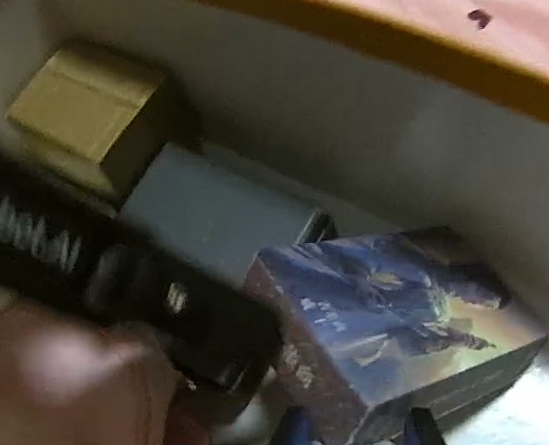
measured distance the point at (86, 151) to the orange-rimmed carton at pixel (540, 99):
15.9 centimeters.
estimated depth of the orange-rimmed carton at pixel (540, 99):
14.1 centimeters.
farther-by the illustrated box at pixel (403, 328) vs the point at (45, 196):
7.7 centimeters.
depth of the point at (140, 79):
23.7 centimeters.
camera-to-point at (122, 13) distance:
22.0 centimeters.
the point at (56, 398) z distance from camera:
18.2 centimeters.
the point at (122, 13) / the illustrated box at pixel (403, 328) distance:
15.0 centimeters.
